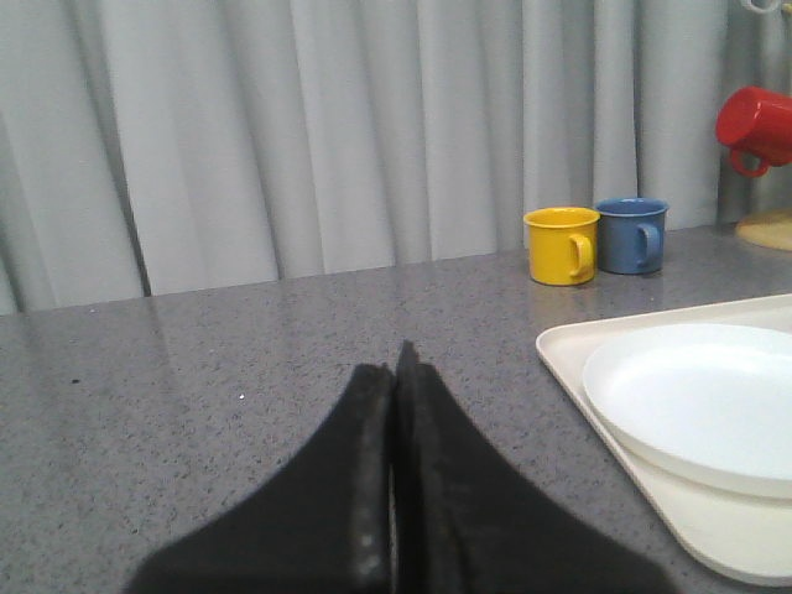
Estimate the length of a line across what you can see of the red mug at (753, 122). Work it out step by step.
Actual span ≈ 10.3 cm
Endpoints: (753, 87), (753, 176)
Apparent span = 176 - 87 = 89 px
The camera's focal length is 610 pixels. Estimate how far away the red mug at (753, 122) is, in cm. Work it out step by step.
Distance = focal length * actual span / apparent span = 610 * 10.3 / 89 = 70.6 cm
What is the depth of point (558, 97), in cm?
72.5
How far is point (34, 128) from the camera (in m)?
0.667
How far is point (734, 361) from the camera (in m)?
0.455
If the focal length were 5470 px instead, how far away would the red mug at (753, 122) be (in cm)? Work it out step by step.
Distance = focal length * actual span / apparent span = 5470 * 10.3 / 89 = 633.0 cm
